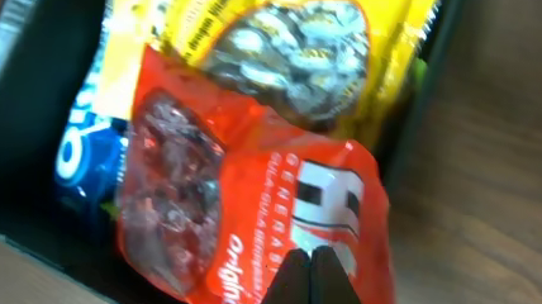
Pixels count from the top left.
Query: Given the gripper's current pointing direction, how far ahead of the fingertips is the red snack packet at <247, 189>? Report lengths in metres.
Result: Roughly 0.042 metres ahead of the tips.
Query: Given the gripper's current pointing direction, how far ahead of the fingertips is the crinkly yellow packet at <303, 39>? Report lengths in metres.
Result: Roughly 0.125 metres ahead of the tips.
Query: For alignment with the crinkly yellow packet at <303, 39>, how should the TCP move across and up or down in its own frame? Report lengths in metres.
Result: Go 0.001 metres to the left and 0.028 metres up.
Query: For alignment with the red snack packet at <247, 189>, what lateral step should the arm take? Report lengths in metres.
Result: 0.019 metres to the left, approximately.
